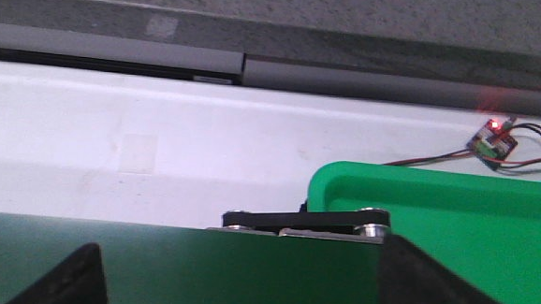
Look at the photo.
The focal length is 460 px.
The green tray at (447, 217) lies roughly 34.4cm from the fingertips.
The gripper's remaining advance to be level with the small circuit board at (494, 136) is 33.0cm.
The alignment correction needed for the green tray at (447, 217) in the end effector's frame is 17.9cm right and 12.9cm down.
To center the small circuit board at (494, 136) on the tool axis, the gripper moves 24.2cm right and 7.5cm down.
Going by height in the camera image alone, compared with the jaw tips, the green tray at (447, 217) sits higher.
